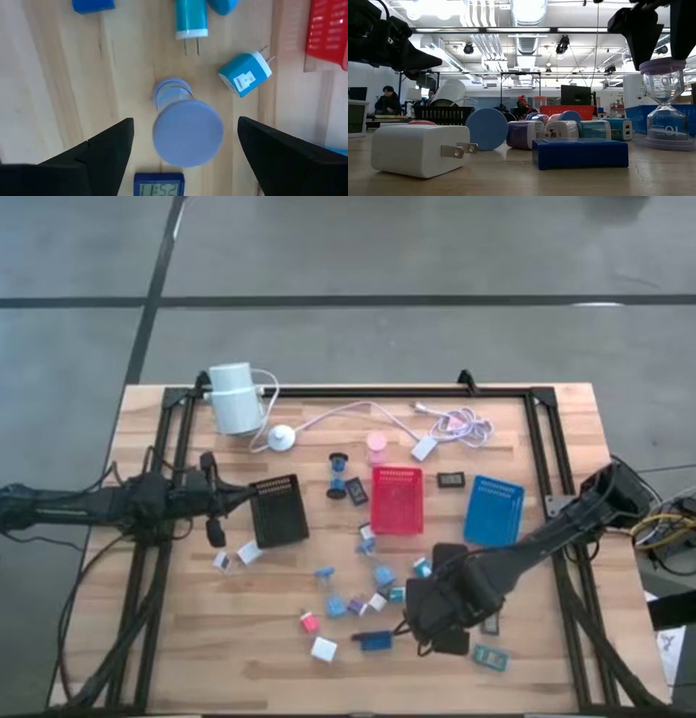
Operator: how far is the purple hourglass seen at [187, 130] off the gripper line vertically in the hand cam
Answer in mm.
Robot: Shift 2 mm down to line up.
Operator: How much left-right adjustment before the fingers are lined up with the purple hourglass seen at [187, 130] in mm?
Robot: Maybe 2 mm left.
